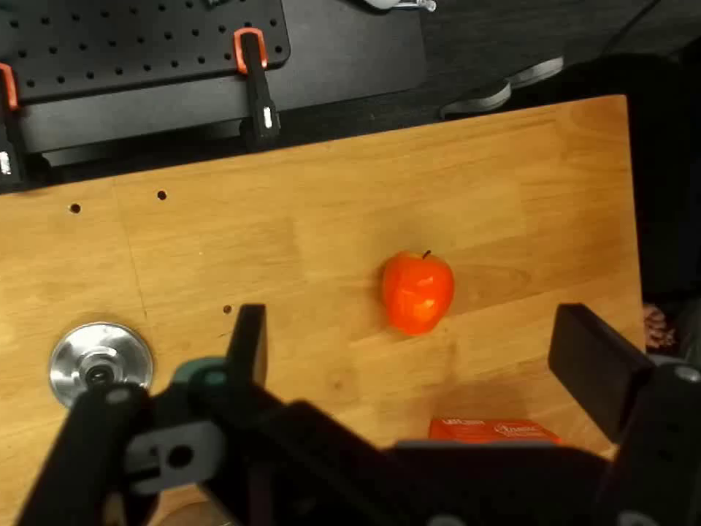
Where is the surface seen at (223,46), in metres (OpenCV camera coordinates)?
(-0.121, -0.206, 0.505)

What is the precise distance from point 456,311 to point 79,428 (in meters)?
0.56

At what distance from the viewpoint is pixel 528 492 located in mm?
87

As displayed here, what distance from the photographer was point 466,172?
610mm

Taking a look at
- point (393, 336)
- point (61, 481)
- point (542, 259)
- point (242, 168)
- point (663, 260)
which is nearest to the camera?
point (61, 481)

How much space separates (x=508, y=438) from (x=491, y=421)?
0.04m

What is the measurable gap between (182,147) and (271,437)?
536mm

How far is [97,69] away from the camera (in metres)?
0.47

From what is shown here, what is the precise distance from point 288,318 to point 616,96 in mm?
470

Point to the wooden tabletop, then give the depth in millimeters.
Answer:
[323, 204], 563 millimeters

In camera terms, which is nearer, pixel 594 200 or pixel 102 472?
pixel 102 472

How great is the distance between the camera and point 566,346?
0.517ft

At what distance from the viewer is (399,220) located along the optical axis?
0.59m

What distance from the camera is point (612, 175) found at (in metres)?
0.67

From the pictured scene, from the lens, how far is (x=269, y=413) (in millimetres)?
95

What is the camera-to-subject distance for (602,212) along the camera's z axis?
2.206 ft

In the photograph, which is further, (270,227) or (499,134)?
(499,134)

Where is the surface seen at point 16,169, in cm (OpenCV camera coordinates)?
(-27.2, -7.7, 42.2)
